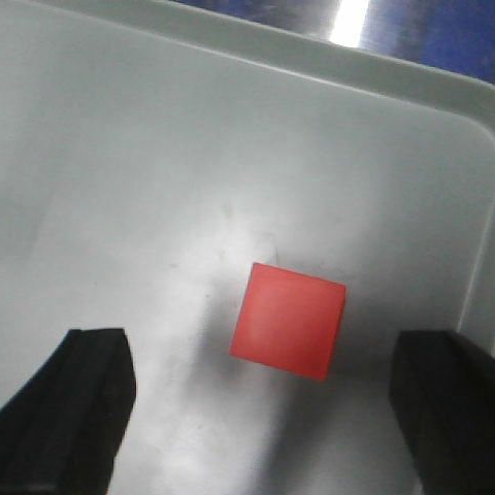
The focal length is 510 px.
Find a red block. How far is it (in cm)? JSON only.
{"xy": [287, 329], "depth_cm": 18.0}
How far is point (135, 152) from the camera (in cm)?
24.3
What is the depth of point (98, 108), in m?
0.250
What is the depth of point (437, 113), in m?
0.222
